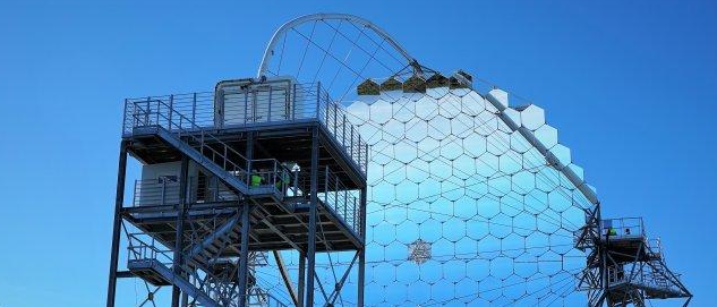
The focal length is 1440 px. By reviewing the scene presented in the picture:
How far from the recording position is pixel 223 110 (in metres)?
57.6

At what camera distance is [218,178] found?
55.8 m

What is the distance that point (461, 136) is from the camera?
69939 millimetres

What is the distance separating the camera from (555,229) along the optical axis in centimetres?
6675

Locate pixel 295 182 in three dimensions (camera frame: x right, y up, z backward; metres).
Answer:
(-2.46, -1.14, -55.87)

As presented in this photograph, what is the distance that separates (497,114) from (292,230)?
1419cm

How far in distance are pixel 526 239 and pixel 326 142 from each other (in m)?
13.8

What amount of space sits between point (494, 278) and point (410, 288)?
3.88m

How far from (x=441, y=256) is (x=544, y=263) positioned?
4755 mm

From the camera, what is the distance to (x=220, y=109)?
189 feet

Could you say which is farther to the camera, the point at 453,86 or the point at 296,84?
the point at 453,86

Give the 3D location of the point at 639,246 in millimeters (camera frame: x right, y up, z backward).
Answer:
(13657, -4516, -70132)

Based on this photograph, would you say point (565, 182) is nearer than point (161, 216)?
No

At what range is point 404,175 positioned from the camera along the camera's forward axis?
69.6m

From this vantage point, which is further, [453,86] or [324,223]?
[453,86]

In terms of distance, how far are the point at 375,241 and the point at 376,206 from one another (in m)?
1.82

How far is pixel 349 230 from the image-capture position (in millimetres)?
59970

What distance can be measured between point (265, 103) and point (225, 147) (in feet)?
8.49

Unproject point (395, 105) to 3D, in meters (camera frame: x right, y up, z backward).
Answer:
(1.84, 2.34, -70.94)

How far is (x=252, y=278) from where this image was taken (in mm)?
65438

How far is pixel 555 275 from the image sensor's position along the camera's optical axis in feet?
216
